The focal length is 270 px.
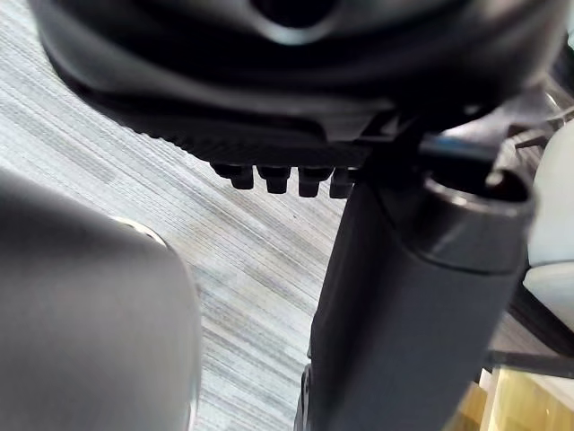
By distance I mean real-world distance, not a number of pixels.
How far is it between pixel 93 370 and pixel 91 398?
0.013 m

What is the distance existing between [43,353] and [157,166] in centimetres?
50.8

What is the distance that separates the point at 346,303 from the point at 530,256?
921 mm

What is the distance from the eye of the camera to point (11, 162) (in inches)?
18.36

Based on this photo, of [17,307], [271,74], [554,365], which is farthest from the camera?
[554,365]

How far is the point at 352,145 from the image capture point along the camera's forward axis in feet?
0.178

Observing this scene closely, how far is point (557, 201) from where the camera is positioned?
2.259ft

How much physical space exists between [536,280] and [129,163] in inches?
39.95

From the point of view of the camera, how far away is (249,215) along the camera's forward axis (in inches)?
24.27

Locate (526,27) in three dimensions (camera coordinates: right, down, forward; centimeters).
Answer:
(3.1, -2.7, 3.5)

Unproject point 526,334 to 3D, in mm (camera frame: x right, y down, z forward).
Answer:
(774, 356, 892)

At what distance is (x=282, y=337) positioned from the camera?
0.593 metres

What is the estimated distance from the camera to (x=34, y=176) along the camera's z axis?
1.566 ft

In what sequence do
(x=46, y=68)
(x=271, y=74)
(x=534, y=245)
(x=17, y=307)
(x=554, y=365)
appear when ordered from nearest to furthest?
1. (x=271, y=74)
2. (x=17, y=307)
3. (x=554, y=365)
4. (x=46, y=68)
5. (x=534, y=245)

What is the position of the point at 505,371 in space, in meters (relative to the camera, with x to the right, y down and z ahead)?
(0.330, 0.225, 0.418)

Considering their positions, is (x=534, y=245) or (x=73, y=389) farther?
(x=534, y=245)

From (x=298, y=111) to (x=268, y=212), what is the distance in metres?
0.592

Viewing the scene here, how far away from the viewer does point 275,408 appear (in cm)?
55.8

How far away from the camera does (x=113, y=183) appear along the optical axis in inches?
20.60

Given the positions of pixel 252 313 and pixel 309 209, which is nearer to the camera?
pixel 252 313

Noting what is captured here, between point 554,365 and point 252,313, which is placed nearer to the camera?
point 554,365

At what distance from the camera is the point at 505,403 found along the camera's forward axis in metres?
0.411

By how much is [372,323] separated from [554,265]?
0.887 metres
